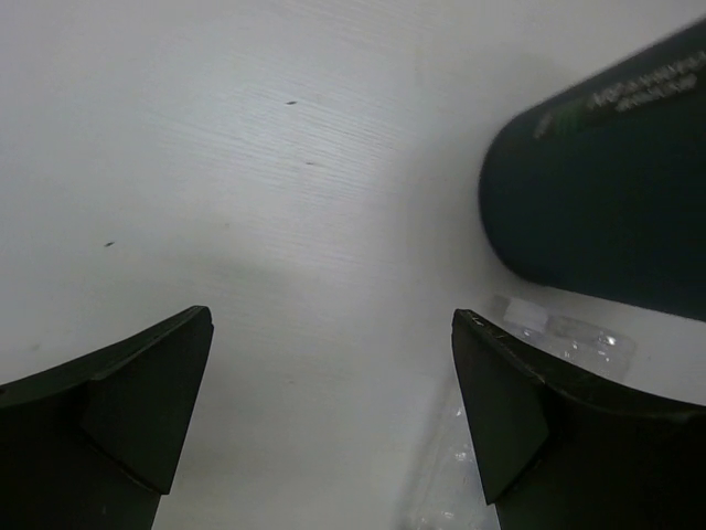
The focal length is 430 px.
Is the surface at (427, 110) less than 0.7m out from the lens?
yes

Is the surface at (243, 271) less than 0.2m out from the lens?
no

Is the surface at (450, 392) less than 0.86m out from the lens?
yes

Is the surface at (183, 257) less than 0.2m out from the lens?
no

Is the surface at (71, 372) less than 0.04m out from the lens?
no

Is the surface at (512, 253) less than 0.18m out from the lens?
no

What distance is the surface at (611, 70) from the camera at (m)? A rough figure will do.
about 0.26m

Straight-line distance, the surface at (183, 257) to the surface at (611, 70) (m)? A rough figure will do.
about 0.29m

